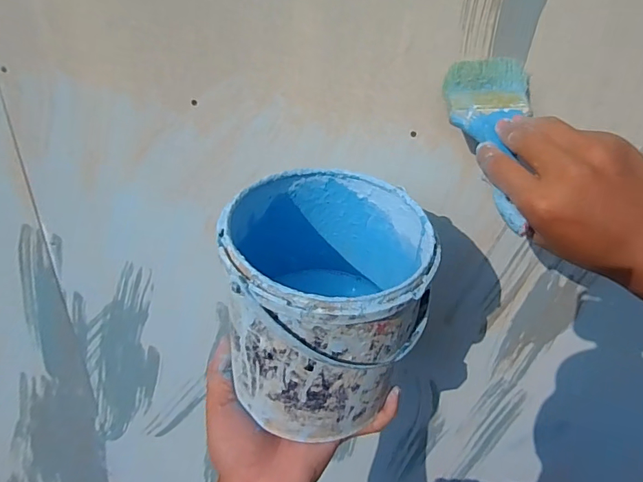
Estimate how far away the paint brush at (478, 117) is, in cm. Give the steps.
Edge pixels: (502, 57), (514, 233)
Real size parallel to the image plane ≈ 13.9 cm
Size in pixels = √((514 - 502)² + (233 - 57)²) = 176 px
Focal length ≈ 450 px
Depth = focal length × real size / size in pixels = 450 × 13.9 / 176 = 35.5 cm
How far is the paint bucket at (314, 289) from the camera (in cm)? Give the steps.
Edge pixels: (326, 169), (326, 443)
Real size parallel to the image plane ≈ 22.1 cm
Size in pixels = 443 - 169 = 274 px
Depth = focal length × real size / size in pixels = 450 × 22.1 / 274 = 36.3 cm
